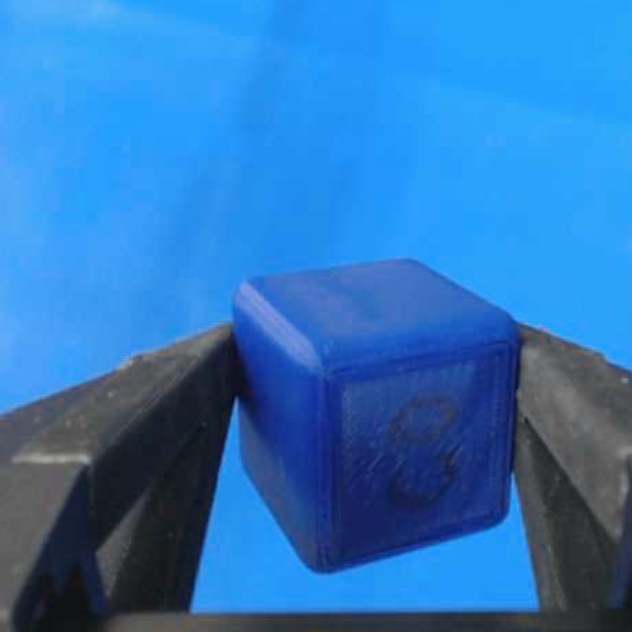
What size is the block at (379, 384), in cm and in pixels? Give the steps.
Real size ≈ 5.0 cm
Edges: (372, 264), (390, 556)
Size in the image = √((390 - 372)² + (556 - 264)²) = 293 px
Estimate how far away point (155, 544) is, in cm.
12.2
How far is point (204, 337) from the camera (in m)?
0.15
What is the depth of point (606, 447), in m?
0.10
